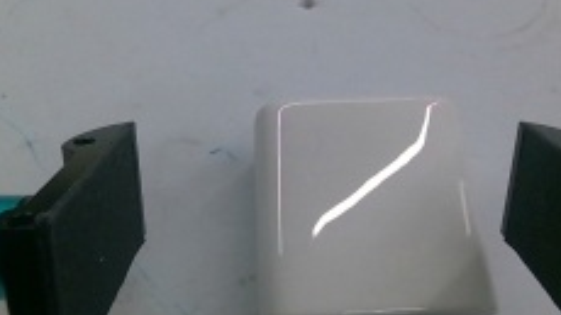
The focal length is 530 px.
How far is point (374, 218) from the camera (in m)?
0.109
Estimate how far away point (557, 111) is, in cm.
15.2
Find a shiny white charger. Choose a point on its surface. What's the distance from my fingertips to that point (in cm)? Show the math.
Where the fingertips would meet: pixel (323, 186), depth ≈ 11.4 cm
Shiny white charger: pixel (371, 213), depth ≈ 11.0 cm
Forward = object depth − fingertip depth = 11.0 − 11.4 = -0.4 cm
Right of the fingertips ≈ 1.0 cm
Down from the fingertips ≈ 0.5 cm
Total distance = √(forward² + right² + down²) = √((-0.4)² + 1.0² + 0.5²) = 1.2 cm
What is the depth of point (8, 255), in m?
0.067
